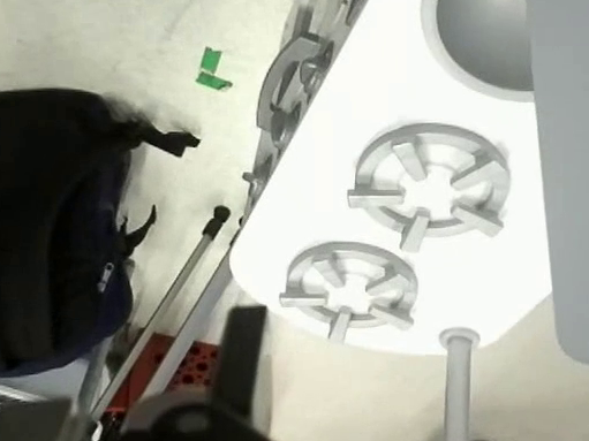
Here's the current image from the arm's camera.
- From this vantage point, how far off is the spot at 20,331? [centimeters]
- 119.6 cm
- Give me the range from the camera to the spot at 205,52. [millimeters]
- 1244 mm
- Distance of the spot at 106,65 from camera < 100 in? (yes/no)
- yes
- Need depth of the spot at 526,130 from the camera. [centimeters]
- 69.1 cm
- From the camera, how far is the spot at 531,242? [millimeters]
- 783 mm
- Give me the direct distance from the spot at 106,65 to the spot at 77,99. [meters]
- 0.070 m
